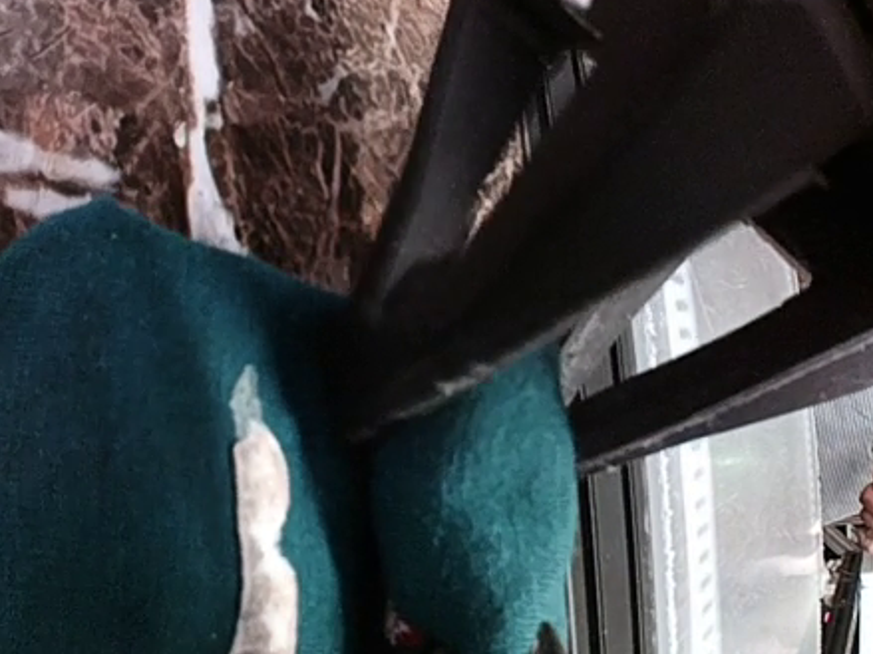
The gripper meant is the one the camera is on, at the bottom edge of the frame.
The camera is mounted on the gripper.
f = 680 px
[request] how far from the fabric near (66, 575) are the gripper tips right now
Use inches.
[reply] 2.4
